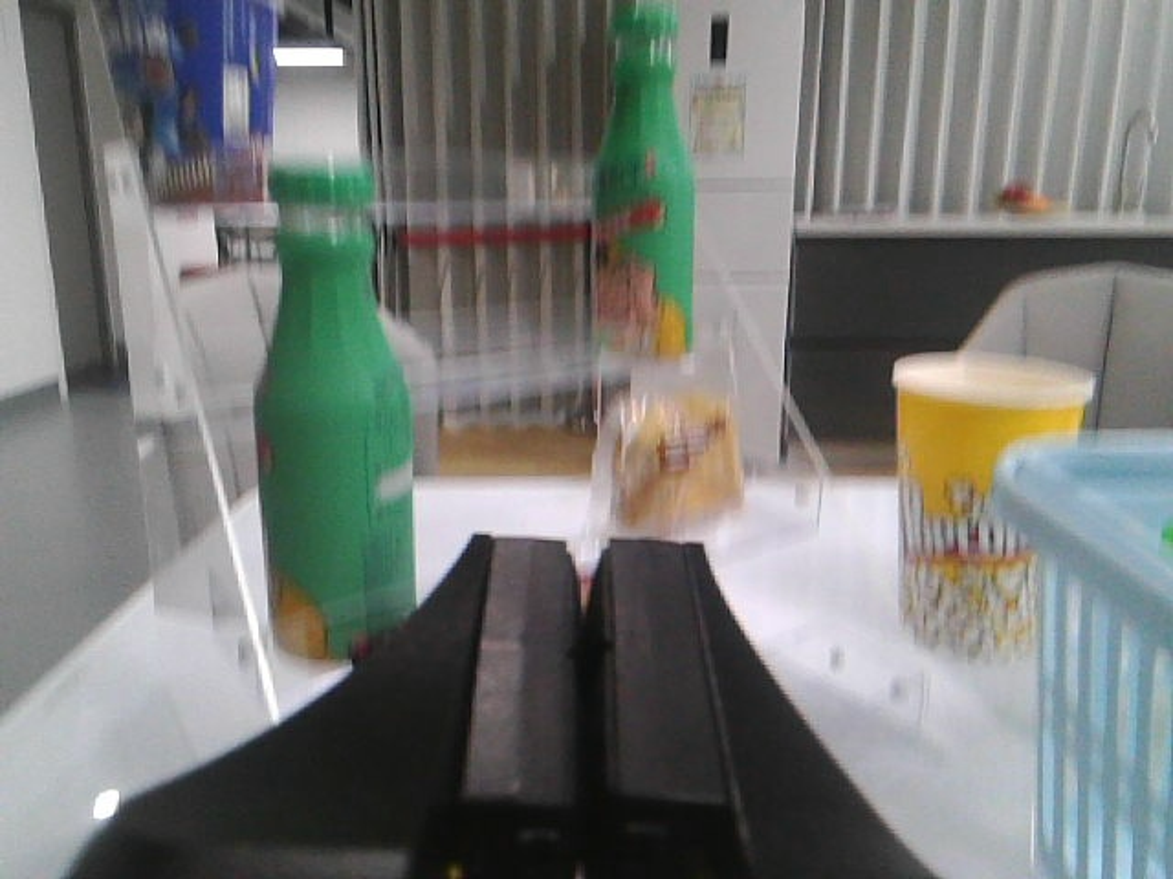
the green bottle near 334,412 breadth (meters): 0.064
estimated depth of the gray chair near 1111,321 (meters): 1.658
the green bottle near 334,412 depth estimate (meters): 0.370
